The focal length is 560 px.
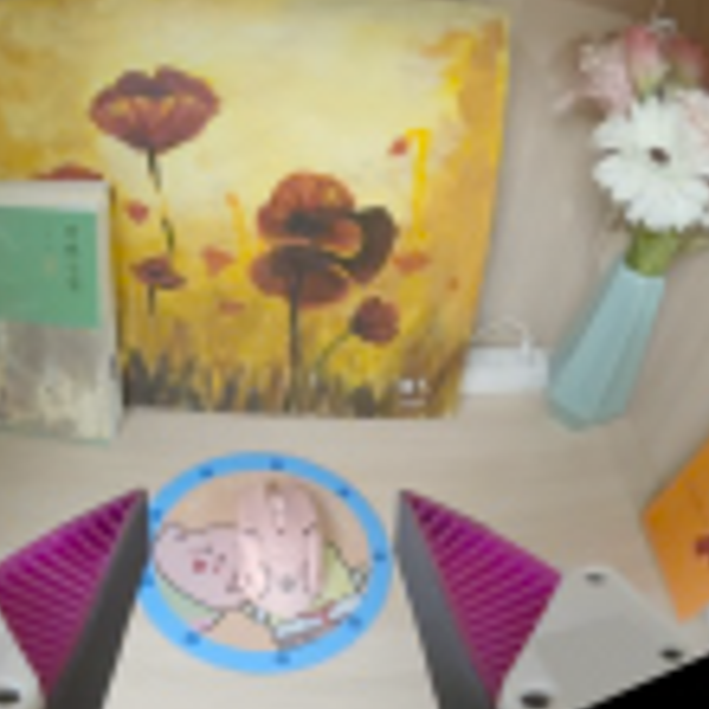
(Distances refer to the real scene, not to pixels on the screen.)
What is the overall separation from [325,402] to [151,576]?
0.782ft

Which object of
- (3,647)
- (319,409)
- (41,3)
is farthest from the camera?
(319,409)

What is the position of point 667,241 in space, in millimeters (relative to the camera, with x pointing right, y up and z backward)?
(287, 90, -446)

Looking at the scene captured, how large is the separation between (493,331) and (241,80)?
397mm

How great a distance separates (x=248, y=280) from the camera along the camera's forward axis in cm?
48.5

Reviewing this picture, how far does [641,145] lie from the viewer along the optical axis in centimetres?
38.8

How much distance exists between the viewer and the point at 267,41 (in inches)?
15.07

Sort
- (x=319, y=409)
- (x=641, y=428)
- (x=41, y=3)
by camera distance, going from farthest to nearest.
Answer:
1. (x=641, y=428)
2. (x=319, y=409)
3. (x=41, y=3)

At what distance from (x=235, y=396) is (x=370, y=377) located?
0.438 ft

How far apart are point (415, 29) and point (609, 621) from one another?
1.391ft

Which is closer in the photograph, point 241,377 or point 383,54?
point 383,54

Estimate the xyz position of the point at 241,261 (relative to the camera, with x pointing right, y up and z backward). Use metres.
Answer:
(-0.096, 0.080, -0.475)

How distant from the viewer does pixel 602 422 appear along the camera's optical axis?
62.3cm

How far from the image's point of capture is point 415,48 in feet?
1.30

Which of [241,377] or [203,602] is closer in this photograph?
[203,602]

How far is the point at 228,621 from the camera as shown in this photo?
1.321 ft

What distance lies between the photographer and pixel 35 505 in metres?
0.44

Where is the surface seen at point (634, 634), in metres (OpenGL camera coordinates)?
(0.052, -0.052, -0.082)

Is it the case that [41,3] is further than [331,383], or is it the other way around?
[331,383]

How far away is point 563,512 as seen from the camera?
52.4 cm

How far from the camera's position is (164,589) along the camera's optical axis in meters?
0.41

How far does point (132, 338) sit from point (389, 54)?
34.3cm

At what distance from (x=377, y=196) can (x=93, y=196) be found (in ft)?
0.77
